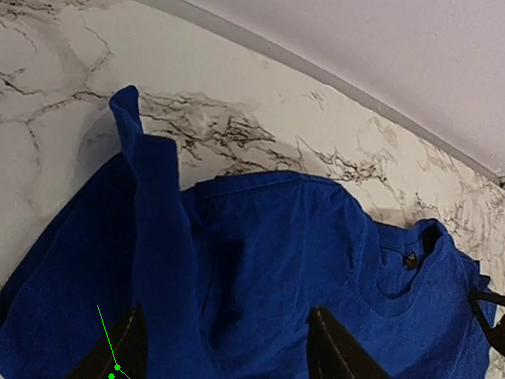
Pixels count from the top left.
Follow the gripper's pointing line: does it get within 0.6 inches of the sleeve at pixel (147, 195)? No.
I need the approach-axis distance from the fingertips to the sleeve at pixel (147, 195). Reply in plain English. Depth-wise, along the approach, the sleeve at pixel (147, 195) lies in front of the fingers by 2.6 inches.
